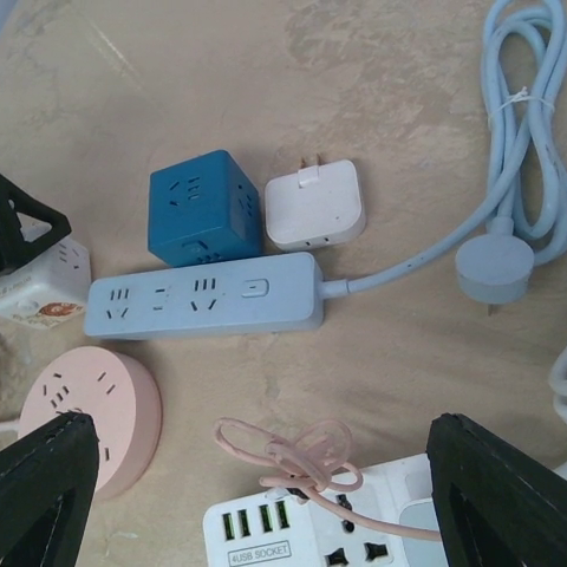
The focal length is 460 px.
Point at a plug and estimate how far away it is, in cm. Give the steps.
Position in the image: (496, 260)
Edges: (463, 290), (527, 244)
Size in pixels = √((527 − 463)² + (290 − 244)²) = 79 px
Real size ≈ 3.8 cm
Distance from the camera = focal length × real size ÷ size in pixels = 460 × 3.8 ÷ 79 = 22.1 cm
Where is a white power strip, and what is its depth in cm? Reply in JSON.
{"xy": [252, 530], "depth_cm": 23.5}
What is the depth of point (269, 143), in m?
0.36
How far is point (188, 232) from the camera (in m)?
0.28
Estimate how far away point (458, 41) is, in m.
0.33
